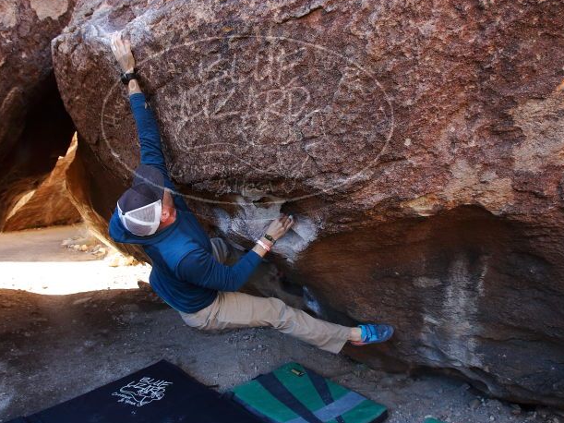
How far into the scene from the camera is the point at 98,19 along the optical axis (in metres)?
2.53

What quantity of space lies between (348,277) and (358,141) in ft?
2.79

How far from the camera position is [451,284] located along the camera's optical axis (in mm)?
2334

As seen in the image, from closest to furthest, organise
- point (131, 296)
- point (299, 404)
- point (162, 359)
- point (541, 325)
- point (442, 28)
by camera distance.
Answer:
1. point (442, 28)
2. point (541, 325)
3. point (299, 404)
4. point (162, 359)
5. point (131, 296)

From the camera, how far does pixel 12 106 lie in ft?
9.55

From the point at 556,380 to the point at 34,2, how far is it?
3433 millimetres

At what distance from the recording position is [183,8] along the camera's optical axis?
214 centimetres

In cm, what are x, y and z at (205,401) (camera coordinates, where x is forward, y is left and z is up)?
(279, 43, -107)

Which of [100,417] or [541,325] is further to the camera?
[100,417]

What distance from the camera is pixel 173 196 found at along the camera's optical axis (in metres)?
2.43

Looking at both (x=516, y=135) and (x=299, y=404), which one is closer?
(x=516, y=135)

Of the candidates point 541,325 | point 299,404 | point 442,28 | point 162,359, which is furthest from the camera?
point 162,359

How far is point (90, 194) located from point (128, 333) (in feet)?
4.08

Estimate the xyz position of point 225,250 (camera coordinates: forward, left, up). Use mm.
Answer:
(2876, 326, -227)

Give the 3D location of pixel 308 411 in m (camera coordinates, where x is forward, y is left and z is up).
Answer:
(2.61, -0.14, -1.04)

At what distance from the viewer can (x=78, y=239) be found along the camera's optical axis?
27.0 ft

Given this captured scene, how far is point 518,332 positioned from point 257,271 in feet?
4.87

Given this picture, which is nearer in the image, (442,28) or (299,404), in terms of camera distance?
(442,28)

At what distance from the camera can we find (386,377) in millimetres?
2932

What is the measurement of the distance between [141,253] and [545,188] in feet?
10.1

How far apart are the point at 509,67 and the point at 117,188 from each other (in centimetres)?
267

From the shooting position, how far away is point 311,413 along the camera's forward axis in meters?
2.59

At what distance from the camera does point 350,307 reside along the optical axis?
2.63 metres
